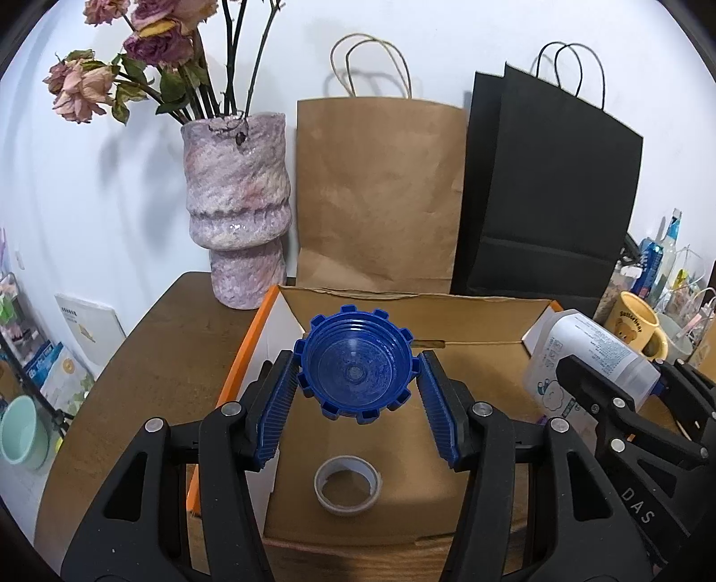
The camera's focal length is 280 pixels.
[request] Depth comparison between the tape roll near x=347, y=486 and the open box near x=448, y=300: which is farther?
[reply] The more distant is the open box.
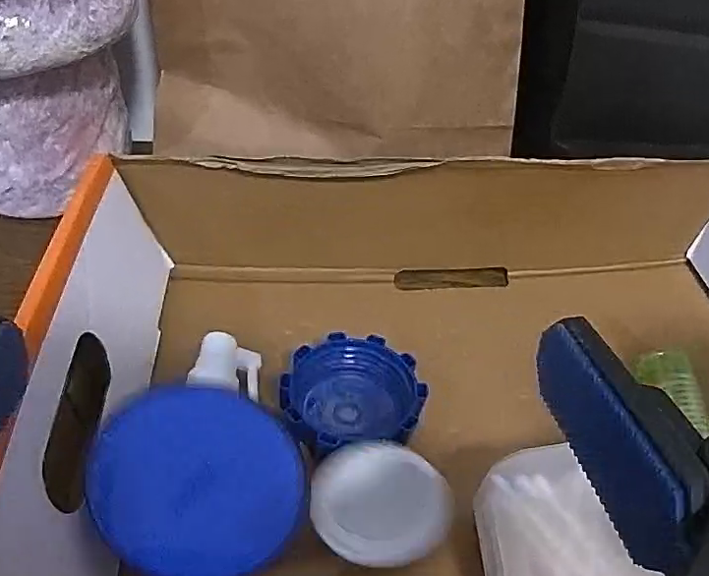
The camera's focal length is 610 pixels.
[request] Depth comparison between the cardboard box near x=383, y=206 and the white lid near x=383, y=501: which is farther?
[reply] The more distant is the cardboard box.
